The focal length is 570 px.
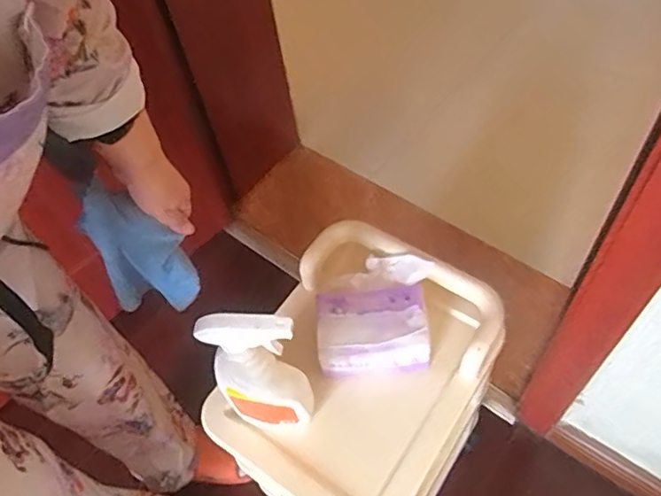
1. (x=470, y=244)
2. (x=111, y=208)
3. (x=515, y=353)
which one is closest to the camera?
(x=111, y=208)

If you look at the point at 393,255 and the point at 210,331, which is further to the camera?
the point at 393,255

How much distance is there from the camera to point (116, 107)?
483 mm

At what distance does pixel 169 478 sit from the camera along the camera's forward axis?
0.949m

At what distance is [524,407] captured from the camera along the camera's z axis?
3.417 ft

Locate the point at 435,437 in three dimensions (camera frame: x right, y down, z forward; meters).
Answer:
(0.123, 0.222, 0.664)

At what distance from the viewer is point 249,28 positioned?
3.745 feet

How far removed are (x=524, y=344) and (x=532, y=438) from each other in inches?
7.48

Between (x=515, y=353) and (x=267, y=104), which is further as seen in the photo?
(x=267, y=104)

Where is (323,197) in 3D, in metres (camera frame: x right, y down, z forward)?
(-0.016, -0.125, 1.394)

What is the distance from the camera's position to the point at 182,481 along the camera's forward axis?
0.965 meters

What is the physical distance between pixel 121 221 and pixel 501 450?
752 millimetres

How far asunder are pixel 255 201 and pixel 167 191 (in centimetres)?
80.6

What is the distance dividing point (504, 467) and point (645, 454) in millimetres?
219

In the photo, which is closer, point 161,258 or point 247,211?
point 161,258

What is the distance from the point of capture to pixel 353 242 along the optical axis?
0.789m

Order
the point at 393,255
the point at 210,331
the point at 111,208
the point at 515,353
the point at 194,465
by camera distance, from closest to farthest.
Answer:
the point at 210,331, the point at 111,208, the point at 393,255, the point at 194,465, the point at 515,353

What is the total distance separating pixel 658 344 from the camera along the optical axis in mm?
683

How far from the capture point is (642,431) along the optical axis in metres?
0.825

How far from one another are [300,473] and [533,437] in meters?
0.559

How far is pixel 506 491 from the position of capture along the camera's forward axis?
958 mm

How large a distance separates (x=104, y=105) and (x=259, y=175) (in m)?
0.930

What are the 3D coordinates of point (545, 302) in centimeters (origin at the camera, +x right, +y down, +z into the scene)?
(44.4, 11.3, 117.2)
